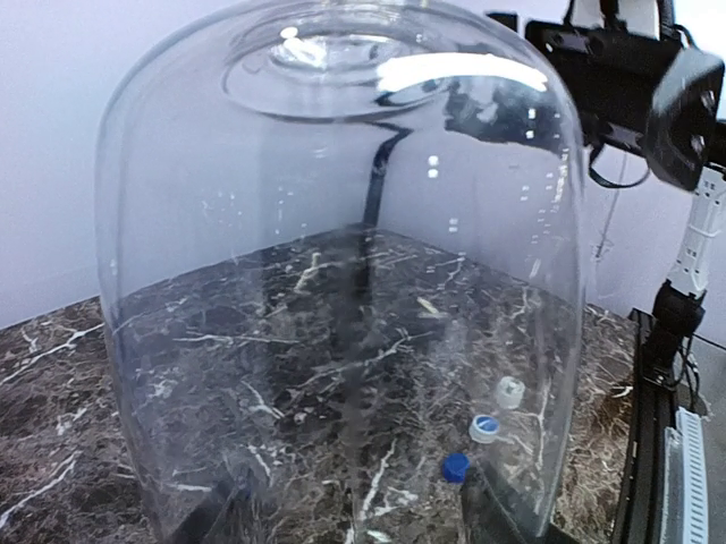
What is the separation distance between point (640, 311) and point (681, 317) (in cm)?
30.0

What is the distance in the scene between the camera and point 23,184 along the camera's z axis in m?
0.387

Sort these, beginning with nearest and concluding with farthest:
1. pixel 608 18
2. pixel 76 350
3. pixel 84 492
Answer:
1. pixel 608 18
2. pixel 84 492
3. pixel 76 350

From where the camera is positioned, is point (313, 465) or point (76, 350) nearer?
point (313, 465)

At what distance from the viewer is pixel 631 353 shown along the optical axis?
1.796 feet

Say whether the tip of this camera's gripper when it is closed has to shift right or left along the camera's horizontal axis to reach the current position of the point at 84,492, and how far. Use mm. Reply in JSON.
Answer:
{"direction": "left", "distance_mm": 231}

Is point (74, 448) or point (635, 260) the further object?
point (635, 260)

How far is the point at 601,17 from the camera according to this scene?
187mm

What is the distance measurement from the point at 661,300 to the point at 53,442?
808 millimetres

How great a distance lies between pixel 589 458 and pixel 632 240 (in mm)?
559

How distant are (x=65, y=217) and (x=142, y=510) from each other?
426 mm

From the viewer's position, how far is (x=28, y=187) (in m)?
0.396

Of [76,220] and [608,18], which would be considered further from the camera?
[76,220]

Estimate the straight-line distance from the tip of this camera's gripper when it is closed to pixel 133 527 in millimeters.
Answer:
264

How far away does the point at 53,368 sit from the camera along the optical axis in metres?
0.355

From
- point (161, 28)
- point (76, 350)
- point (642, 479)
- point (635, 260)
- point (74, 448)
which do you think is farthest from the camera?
point (635, 260)

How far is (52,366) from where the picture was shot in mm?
358

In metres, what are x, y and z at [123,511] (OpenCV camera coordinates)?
(-0.187, 0.194, 0.235)

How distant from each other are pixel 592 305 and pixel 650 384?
26.5cm

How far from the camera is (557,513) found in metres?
0.279

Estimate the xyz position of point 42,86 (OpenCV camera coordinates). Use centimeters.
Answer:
(-41.3, -24.7, 36.0)

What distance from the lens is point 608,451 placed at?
35.0cm

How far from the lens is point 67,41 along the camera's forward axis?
36.0 centimetres

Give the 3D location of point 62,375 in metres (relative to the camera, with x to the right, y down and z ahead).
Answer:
(-0.334, 0.119, 0.351)

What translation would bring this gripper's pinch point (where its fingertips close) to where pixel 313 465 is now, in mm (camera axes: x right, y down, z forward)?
(-28, 68, 133)

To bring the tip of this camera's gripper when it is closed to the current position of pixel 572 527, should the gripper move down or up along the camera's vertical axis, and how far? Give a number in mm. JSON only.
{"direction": "down", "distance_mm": 179}

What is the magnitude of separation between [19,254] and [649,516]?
83.4 centimetres
